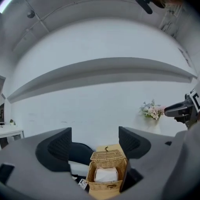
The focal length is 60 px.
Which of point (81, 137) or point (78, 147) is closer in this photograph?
point (78, 147)

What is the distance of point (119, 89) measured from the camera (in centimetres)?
54.5

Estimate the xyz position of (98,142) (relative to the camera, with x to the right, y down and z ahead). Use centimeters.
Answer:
(-1.1, 39.4, 47.9)

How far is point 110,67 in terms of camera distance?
54.0 centimetres

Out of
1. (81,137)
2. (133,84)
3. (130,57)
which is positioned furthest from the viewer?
(133,84)

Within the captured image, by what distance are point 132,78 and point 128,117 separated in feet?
1.268

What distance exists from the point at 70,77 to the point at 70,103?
0.914ft

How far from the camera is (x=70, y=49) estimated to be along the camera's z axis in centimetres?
45.5

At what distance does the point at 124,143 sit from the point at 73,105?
545mm

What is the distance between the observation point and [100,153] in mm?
366

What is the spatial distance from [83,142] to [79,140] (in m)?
0.042

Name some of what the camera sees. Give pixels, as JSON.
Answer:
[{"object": "wicker box", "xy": [103, 182]}]

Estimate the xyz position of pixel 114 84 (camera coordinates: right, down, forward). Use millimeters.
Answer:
(141, -144, 552)

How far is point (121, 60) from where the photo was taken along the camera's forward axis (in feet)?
1.490

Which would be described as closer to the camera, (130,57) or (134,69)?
(130,57)

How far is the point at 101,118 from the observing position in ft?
1.684

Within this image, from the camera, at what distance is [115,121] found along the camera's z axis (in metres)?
0.506

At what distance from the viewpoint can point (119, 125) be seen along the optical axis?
0.499 m
